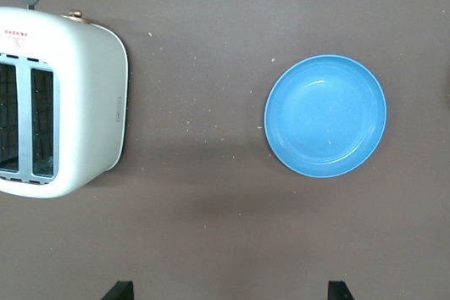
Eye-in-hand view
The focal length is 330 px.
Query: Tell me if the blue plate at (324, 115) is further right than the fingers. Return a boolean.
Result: true
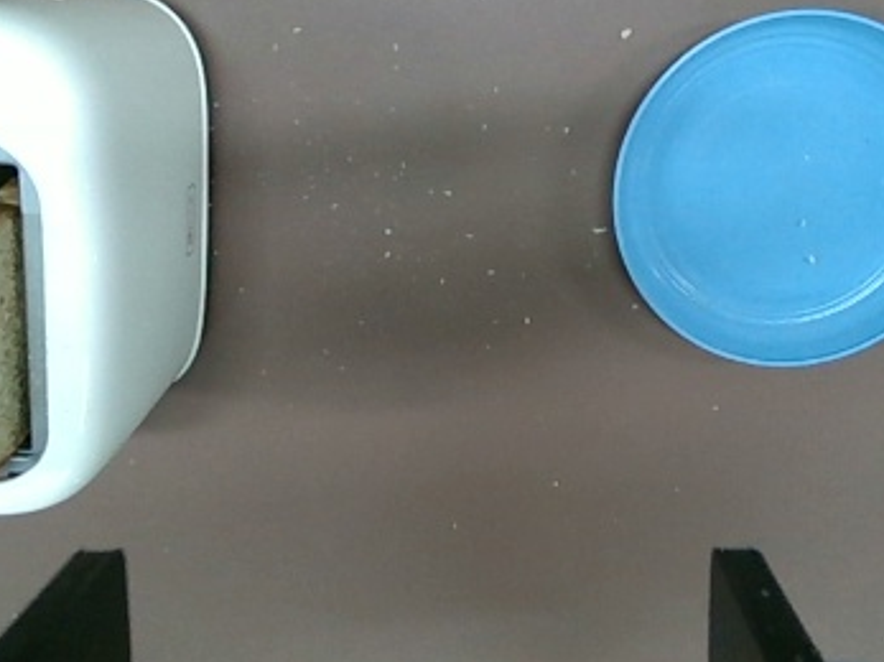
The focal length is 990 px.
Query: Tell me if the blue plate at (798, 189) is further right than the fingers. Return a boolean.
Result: true
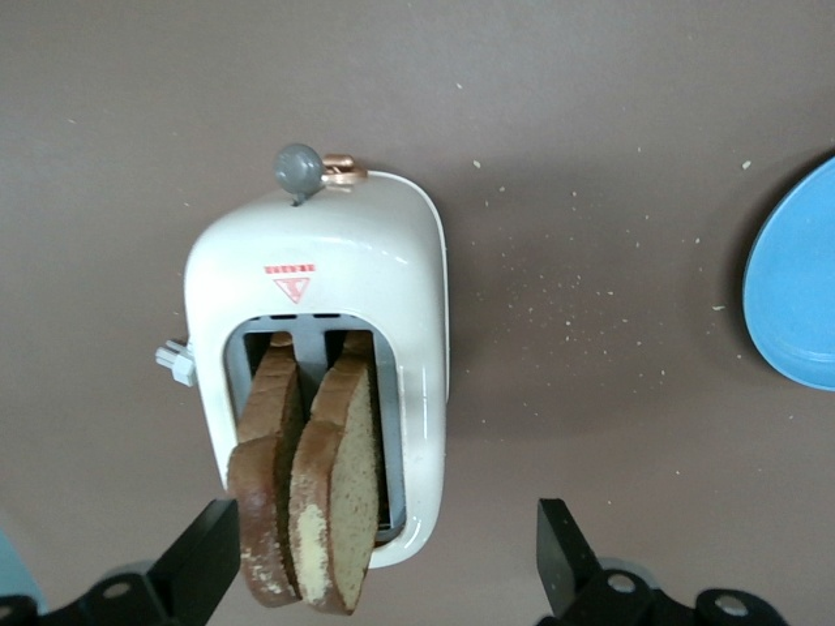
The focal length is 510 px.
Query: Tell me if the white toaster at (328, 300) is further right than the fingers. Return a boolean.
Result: false
